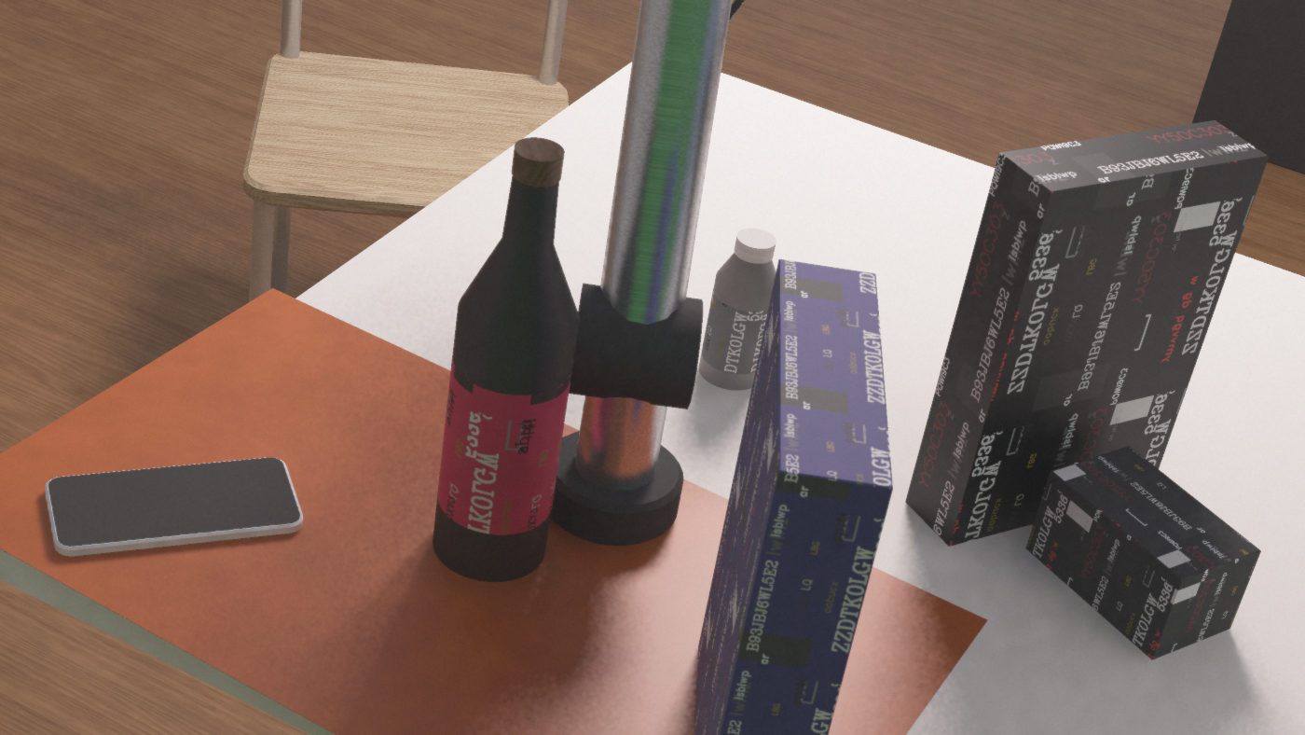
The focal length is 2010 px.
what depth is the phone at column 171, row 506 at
It's roughly 4.3 ft from the lens.
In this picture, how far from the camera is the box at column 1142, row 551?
About 4.4 ft.
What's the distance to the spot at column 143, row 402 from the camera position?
4.7 ft, roughly.
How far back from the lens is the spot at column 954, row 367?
About 4.5 ft from the camera.
